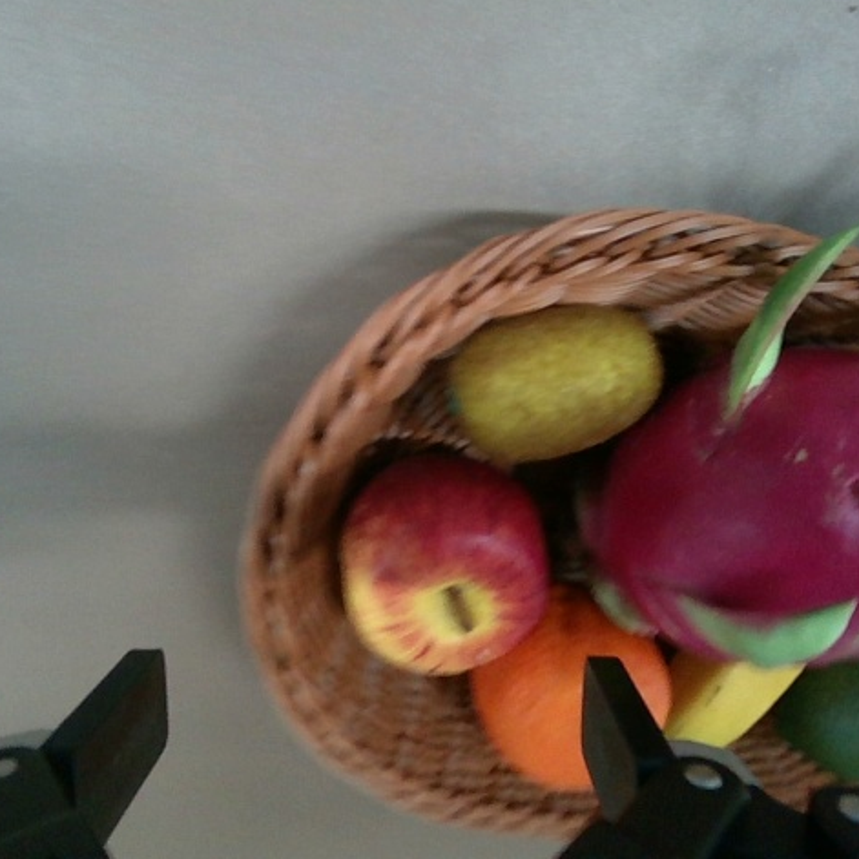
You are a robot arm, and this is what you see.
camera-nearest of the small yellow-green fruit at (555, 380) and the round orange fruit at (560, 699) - the small yellow-green fruit
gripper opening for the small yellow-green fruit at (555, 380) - 4.4 centimetres
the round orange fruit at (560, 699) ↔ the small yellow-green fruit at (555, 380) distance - 11.4 centimetres
